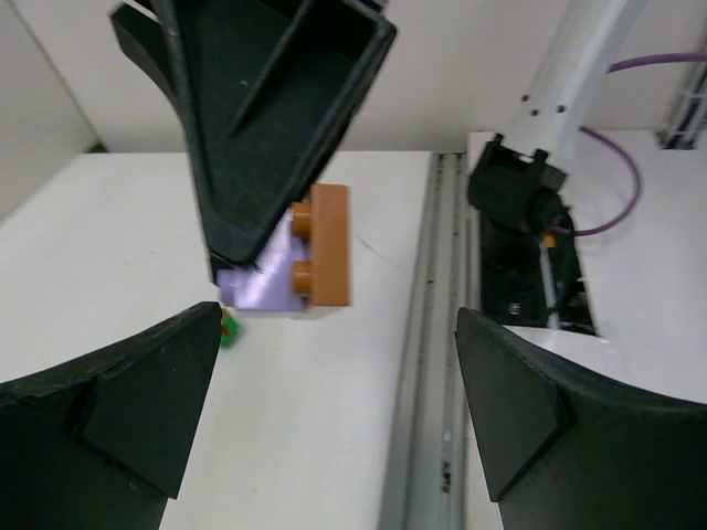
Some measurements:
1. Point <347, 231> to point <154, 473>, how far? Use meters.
About 0.075 m apart.
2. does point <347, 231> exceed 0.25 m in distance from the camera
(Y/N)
N
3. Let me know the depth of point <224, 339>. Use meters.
It's roughly 0.470 m from the lens.
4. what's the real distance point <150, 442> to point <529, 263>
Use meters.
approx 0.459 m
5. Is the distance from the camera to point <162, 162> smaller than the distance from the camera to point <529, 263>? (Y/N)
N
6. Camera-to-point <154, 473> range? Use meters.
It's 0.103 m away.
